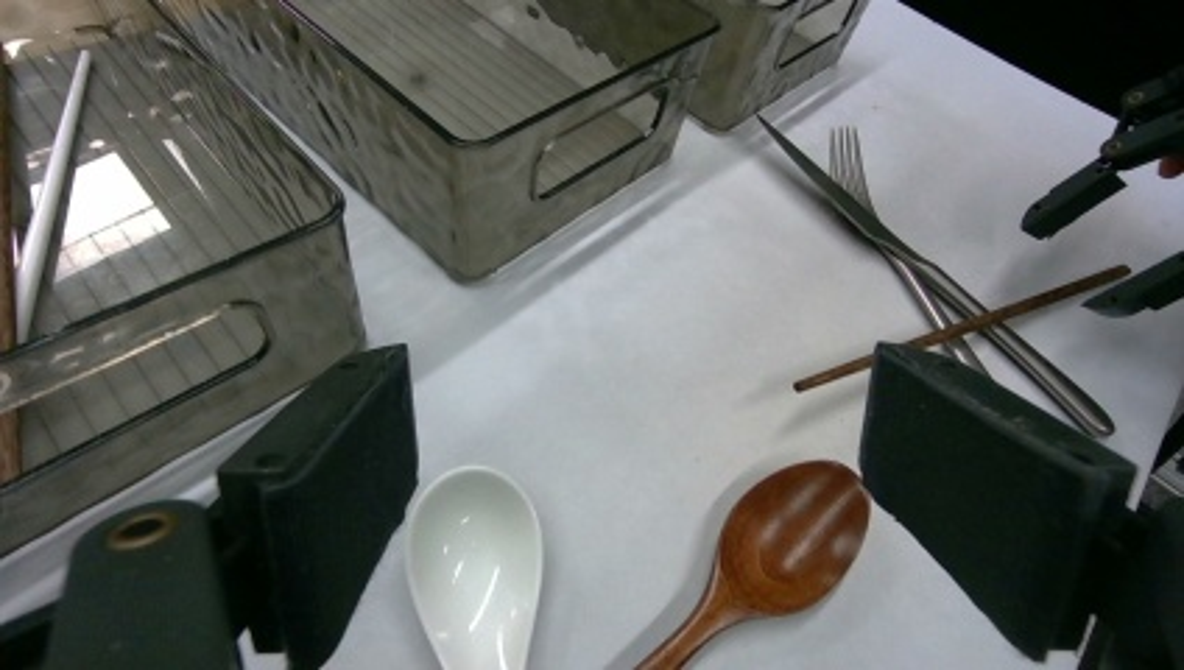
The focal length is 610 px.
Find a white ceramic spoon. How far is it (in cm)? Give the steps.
Pixel: (476, 537)
Edge pixels: (409, 568), (540, 568)
Apparent span = 540 - 409 = 131 px
Physical span ≈ 4.1 cm
Distance from the camera = focal length * physical span / apparent span = 610 * 4.1 / 131 = 19.1 cm
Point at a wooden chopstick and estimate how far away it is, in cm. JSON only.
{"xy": [992, 316], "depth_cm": 29.5}
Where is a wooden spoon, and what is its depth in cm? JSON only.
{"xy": [794, 526], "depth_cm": 20.7}
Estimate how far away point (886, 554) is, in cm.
22.7
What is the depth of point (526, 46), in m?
0.37
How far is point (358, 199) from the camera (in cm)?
28.0
